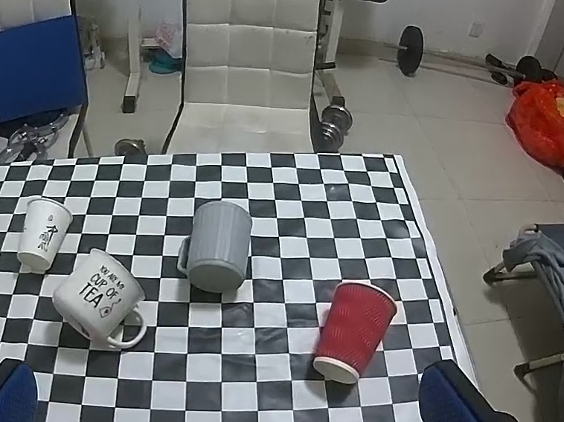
1. Suppose a caption reads 'the smaller white cup at (x=47, y=221) appears on the right side of the red ribbed paper cup at (x=361, y=312)'. Is the caption in error?
yes
2. Suppose a calibration error shifted a marker from the red ribbed paper cup at (x=361, y=312) to the smaller white cup at (x=47, y=221). In which direction is the shift, left or right?
left
